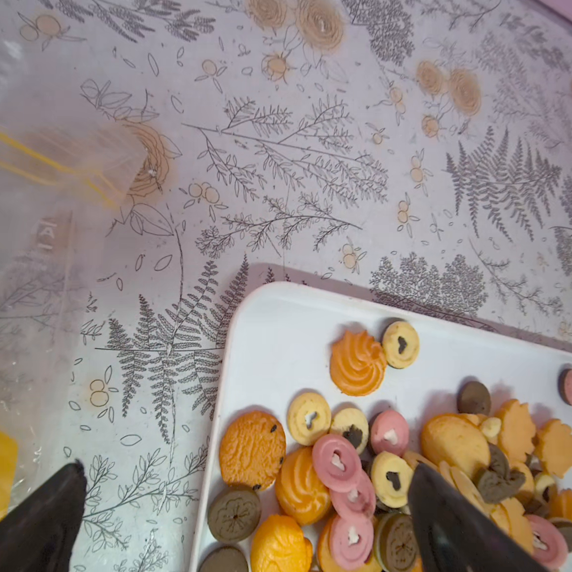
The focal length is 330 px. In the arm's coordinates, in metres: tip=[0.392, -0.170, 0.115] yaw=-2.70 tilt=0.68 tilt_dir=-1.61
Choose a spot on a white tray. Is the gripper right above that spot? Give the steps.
White tray: pixel (289, 321)
Spot straight below the gripper: (187, 405)
Error right in the picture ~ 0.063 m
Error up in the picture ~ 0.045 m
Picture right, in the arm's axes = (cos(yaw), sin(yaw)) = (cos(-2.70), sin(-2.70)) = (-0.904, -0.427)
Picture up, in the arm's axes = (-sin(yaw), cos(yaw)) = (0.427, -0.904)
Move = error right * picture right + error up * picture up = 0.063 * (-0.904, -0.427) + 0.045 * (0.427, -0.904) = (-0.038, -0.068) m
Goal = tip + move = (0.392, -0.170) + (-0.038, -0.068) = (0.354, -0.238) m
Length of the move = sqrt((-0.038)**2 + (-0.068)**2) = 0.078 m
Lined up (within 0.02 m)? 0.078 >= 0.02, so no
